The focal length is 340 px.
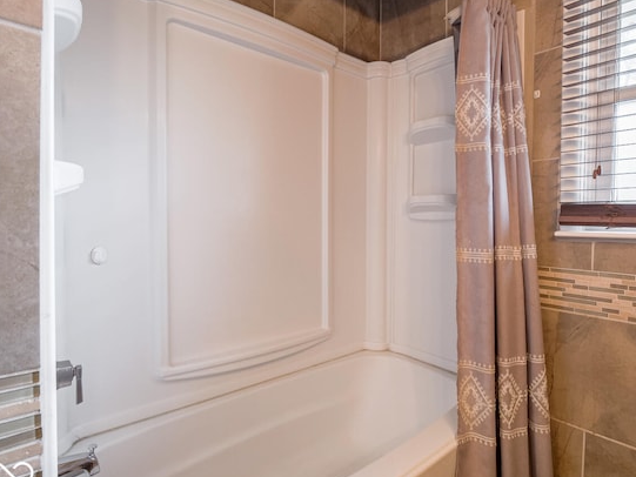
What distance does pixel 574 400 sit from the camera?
3.68ft

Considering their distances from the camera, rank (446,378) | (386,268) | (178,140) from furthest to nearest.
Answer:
(386,268) → (446,378) → (178,140)

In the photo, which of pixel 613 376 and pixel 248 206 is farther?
pixel 248 206

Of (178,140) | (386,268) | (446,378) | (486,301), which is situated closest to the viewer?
(486,301)

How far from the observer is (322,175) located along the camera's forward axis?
1655mm

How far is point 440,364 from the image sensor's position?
1.60 metres

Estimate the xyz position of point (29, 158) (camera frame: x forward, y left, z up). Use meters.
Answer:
(0.34, 0.27, 0.08)

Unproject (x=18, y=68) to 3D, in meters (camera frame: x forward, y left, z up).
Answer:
(0.33, 0.28, 0.16)

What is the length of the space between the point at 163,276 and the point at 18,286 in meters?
0.95

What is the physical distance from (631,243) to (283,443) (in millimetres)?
1463

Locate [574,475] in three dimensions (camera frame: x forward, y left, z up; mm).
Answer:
(1130, -863, -795)

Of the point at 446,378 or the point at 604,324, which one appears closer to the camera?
the point at 604,324

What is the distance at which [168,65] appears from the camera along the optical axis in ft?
4.01

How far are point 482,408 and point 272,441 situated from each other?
34.0 inches

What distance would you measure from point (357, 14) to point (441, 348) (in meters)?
1.74

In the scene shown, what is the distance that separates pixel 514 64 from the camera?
1.11 m

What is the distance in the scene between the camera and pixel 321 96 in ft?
5.35

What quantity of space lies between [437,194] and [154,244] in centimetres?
121

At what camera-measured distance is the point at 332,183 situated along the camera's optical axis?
67.5 inches

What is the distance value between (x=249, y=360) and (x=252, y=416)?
8.7 inches

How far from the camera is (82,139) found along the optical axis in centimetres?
110

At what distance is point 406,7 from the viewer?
1.72 meters

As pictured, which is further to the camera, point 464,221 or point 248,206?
point 248,206
